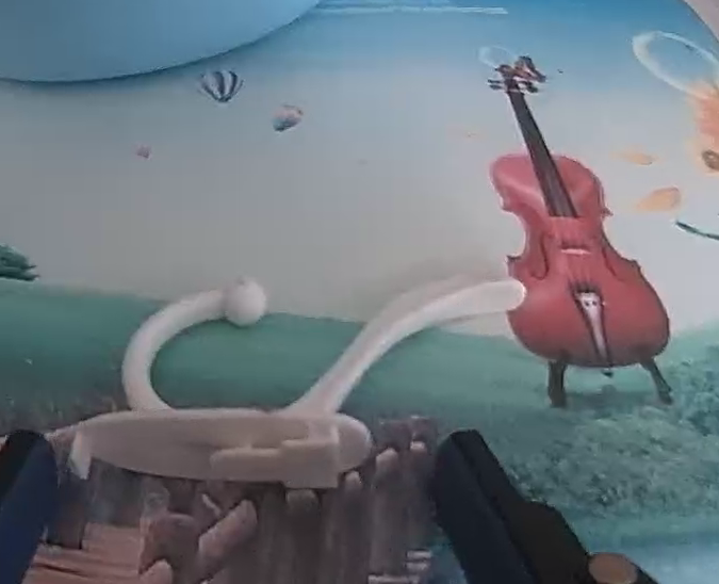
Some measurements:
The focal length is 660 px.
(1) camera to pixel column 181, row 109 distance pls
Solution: 7.4 inches
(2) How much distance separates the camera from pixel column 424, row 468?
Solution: 4.9 inches
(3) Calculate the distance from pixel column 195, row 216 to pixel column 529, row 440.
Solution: 3.8 inches
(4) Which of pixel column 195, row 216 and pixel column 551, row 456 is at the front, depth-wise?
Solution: Pixel column 551, row 456
